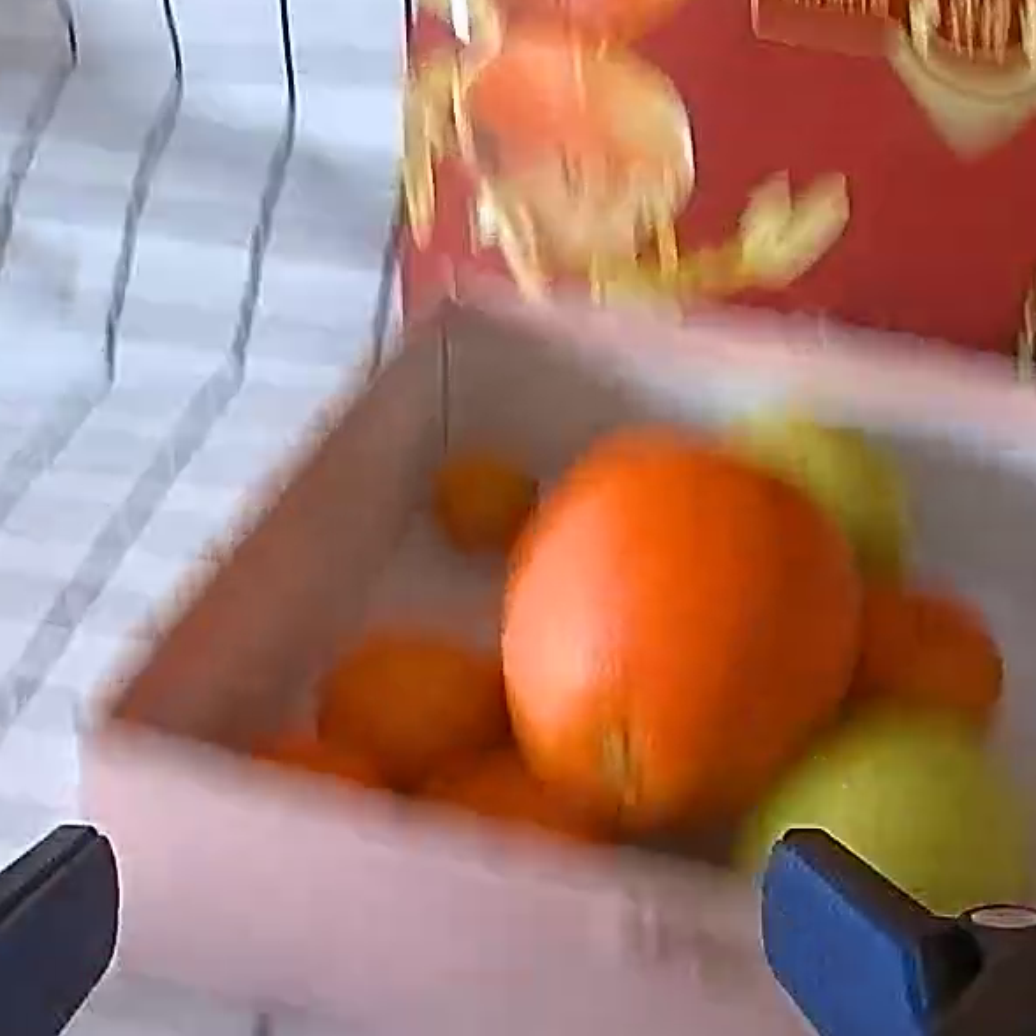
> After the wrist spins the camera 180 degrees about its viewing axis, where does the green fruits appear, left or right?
Left
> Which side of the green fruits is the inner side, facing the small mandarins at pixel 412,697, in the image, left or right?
Left
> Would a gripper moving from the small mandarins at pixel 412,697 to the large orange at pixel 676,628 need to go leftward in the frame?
No
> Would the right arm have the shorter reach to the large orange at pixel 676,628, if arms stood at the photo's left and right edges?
Yes
